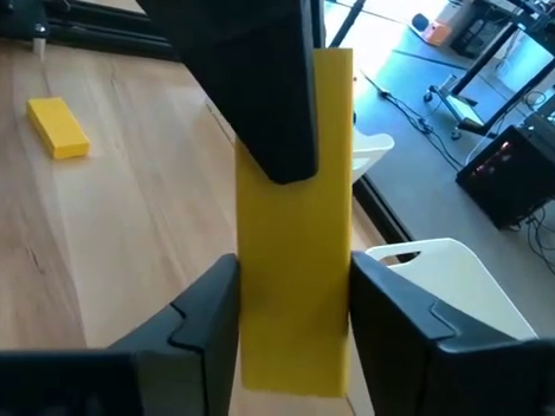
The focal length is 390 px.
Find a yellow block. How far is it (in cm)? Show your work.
Position in the image: (292, 216)
Edges: (238, 222), (349, 222)
Span in the image = 349 - 238 = 111 px
Real span: about 2.9 cm
Depth = focal length * real span / span in the image = 390 * 2.9 / 111 = 10.2 cm
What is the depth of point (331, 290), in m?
0.102
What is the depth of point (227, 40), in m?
0.076
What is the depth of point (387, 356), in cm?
7.4
